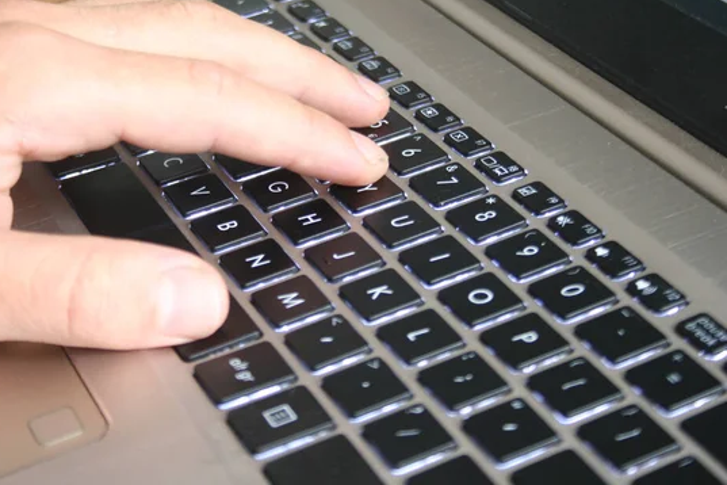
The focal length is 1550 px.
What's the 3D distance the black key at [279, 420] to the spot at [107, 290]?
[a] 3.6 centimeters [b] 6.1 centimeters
a
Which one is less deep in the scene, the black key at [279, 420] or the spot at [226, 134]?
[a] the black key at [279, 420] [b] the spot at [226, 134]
a
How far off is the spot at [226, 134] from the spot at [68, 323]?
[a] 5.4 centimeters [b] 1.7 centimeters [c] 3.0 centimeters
a
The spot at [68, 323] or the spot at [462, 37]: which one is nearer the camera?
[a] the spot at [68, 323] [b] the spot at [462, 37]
a
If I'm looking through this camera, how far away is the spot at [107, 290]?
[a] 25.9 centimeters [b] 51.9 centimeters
a
